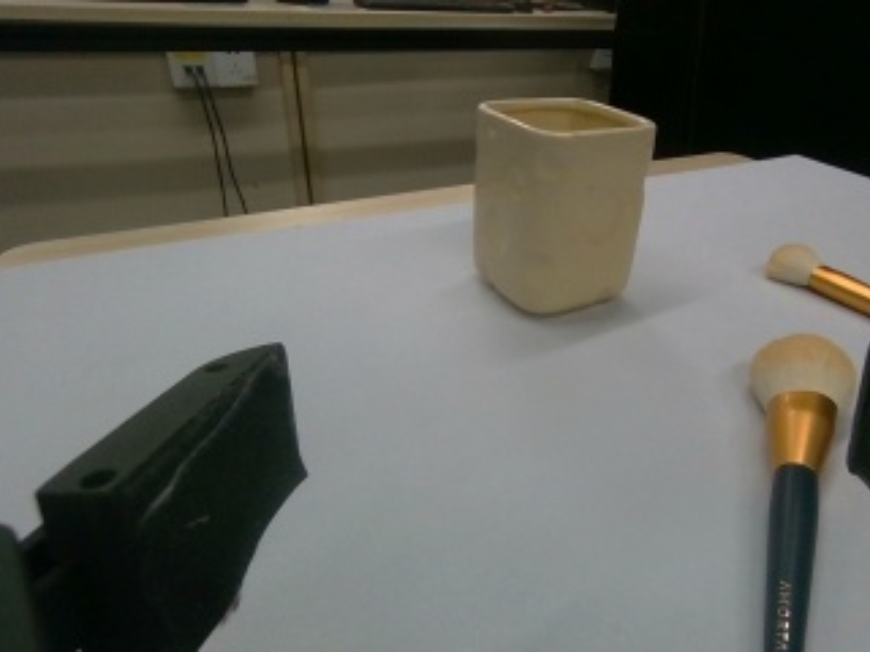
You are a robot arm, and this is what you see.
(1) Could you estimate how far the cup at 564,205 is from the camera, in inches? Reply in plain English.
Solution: The estimated depth of the cup at 564,205 from the camera is 12.1 in.
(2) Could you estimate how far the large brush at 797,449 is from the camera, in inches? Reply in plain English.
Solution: The estimated depth of the large brush at 797,449 from the camera is 9.3 in.
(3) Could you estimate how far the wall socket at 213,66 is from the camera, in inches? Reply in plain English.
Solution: The estimated depth of the wall socket at 213,66 from the camera is 49.4 in.
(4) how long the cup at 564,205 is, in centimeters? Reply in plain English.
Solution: In the real world, the longest dimension of the cup at 564,205 is about 13.6 cm.
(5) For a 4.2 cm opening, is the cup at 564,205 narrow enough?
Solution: no
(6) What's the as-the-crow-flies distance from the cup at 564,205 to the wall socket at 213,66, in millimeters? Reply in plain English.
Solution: The actual distance between the cup at 564,205 and the wall socket at 213,66 is close to 1260 mm.
